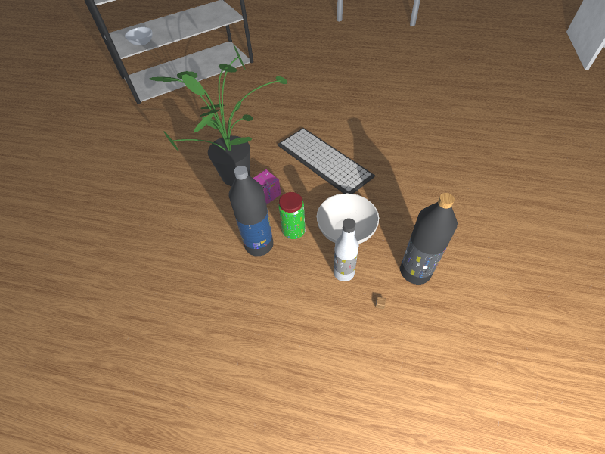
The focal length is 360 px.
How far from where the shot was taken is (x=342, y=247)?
34.77 inches

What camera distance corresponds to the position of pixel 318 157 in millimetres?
1277

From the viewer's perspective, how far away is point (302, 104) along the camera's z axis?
1.50 m

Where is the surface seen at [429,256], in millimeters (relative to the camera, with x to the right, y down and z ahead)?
(309, 72, 872)

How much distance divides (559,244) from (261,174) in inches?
35.98

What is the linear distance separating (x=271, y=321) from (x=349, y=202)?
437mm

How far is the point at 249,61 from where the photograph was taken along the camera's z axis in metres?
1.70

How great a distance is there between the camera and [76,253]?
1.10 m

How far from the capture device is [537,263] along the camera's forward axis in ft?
3.32

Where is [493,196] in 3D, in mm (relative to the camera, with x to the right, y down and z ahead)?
(617, -99, 1162)

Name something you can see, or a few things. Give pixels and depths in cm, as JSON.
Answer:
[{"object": "bottle", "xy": [429, 240], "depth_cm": 82.4}, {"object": "keyboard", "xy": [327, 161], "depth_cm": 126.4}, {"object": "bowl", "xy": [347, 209], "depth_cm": 113.3}, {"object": "jar", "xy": [292, 215], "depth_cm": 99.4}]

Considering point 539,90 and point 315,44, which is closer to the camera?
point 539,90

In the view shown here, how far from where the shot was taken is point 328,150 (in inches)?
51.01

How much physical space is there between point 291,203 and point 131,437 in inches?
26.23

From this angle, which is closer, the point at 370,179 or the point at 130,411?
the point at 130,411

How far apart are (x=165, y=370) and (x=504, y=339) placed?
83.9 centimetres

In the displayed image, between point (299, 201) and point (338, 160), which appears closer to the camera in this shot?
point (299, 201)

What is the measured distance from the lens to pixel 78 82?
65.50 inches
